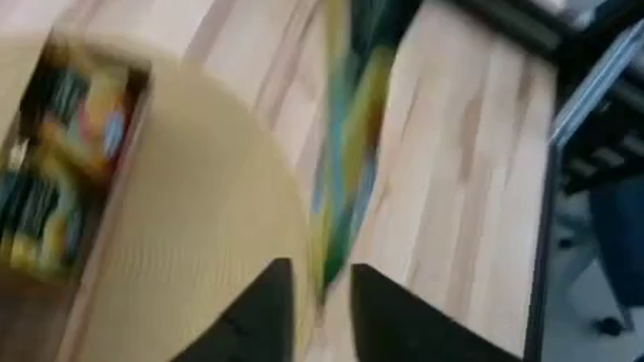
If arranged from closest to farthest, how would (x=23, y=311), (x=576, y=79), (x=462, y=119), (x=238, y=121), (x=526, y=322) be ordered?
(x=23, y=311), (x=238, y=121), (x=526, y=322), (x=462, y=119), (x=576, y=79)

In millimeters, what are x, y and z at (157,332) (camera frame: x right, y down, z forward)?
(-120, 111, 324)

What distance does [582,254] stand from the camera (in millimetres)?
1618

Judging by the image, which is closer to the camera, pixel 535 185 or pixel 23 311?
pixel 23 311

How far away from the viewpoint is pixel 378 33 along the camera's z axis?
10.0 centimetres

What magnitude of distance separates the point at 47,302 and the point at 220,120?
0.644 feet

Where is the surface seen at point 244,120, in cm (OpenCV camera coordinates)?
(-7.0, -5.3, 40.8)

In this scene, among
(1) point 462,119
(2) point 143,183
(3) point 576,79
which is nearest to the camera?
(2) point 143,183

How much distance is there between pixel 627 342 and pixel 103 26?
189.2 centimetres

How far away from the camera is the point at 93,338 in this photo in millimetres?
305

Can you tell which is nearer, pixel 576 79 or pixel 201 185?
pixel 201 185

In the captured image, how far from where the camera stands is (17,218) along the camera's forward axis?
24.6 centimetres

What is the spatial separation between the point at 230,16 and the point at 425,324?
421mm

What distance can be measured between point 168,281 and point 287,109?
190mm

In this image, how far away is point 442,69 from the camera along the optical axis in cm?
53.3

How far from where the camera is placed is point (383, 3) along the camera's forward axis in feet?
0.33

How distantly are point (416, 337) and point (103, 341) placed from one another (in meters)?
0.30

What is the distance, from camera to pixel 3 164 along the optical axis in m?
0.25

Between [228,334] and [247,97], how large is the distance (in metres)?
0.37

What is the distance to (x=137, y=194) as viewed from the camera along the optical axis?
1.147 feet

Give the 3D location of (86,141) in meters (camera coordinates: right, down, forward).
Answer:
(-0.153, -0.025, 0.288)

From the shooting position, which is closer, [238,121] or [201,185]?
[201,185]

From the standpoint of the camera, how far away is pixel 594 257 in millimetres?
1589
